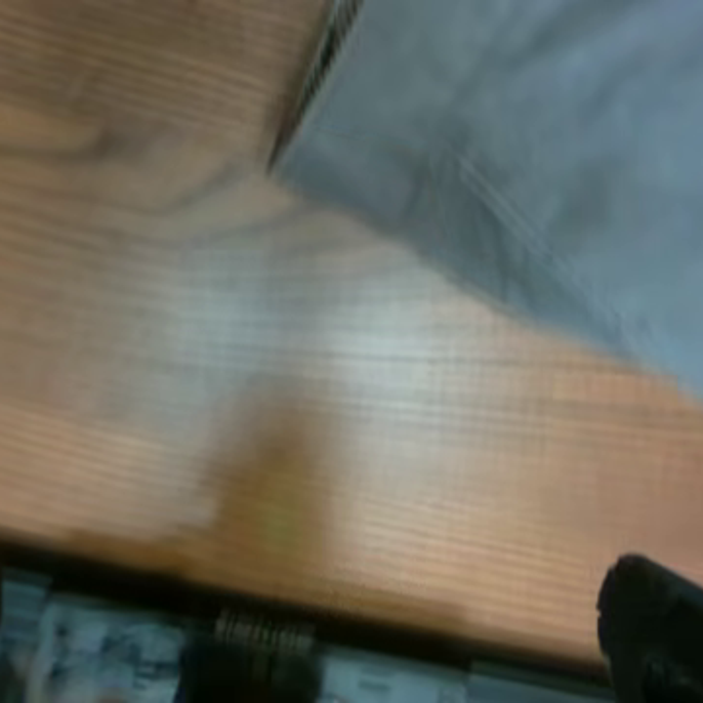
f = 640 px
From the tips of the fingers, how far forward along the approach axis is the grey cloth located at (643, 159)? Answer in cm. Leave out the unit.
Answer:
11.9
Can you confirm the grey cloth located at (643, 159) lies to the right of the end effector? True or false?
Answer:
True
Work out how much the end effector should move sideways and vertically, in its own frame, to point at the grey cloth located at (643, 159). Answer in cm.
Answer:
9.9 to the right and 4.2 up
